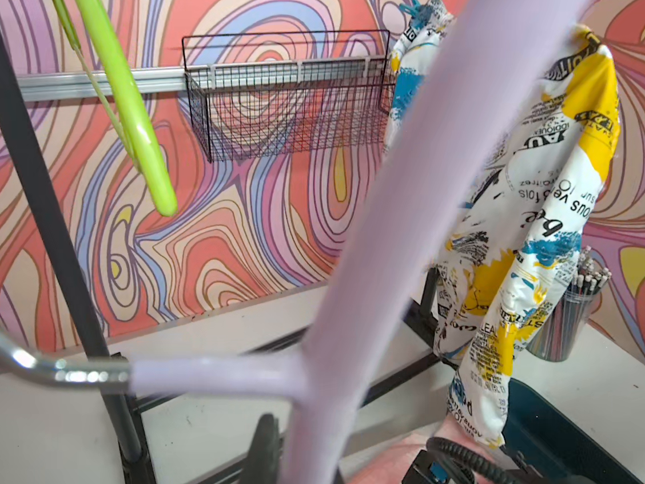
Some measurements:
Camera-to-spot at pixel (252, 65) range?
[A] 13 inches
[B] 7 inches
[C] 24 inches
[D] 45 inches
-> [C]
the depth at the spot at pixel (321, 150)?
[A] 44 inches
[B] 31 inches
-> [B]
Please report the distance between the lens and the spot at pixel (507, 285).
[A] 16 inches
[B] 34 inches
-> [A]
